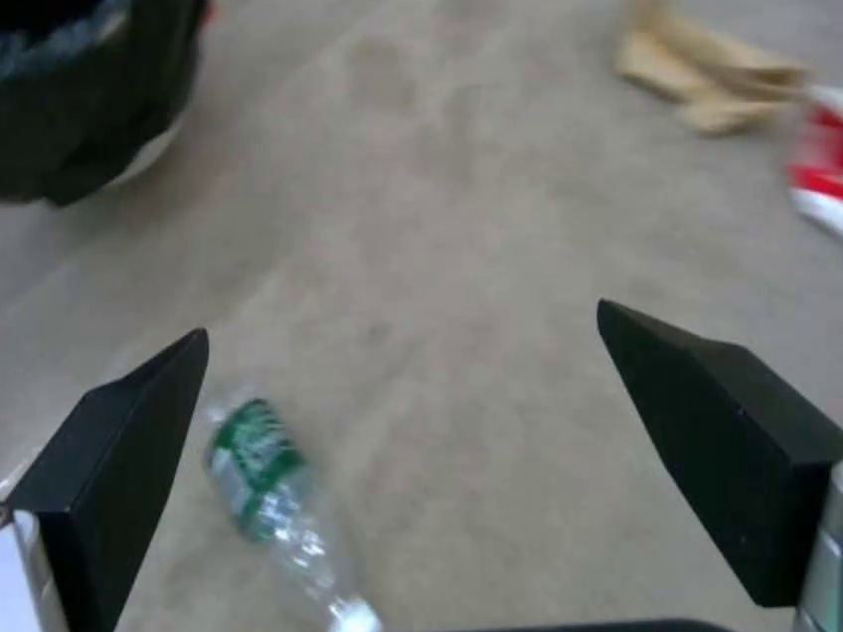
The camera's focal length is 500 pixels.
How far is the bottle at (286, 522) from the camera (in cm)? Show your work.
Actual size ≈ 6.1 cm
Opposite edges: (254, 541), (327, 499)
Apparent size = √((327 − 254)² + (541 − 499)²) = 84 px
Distance = focal length × actual size ÷ apparent size = 500 × 6.1 ÷ 84 = 36.3 cm
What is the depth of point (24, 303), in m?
0.49
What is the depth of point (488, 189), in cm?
51.1
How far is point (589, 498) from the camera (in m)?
0.36
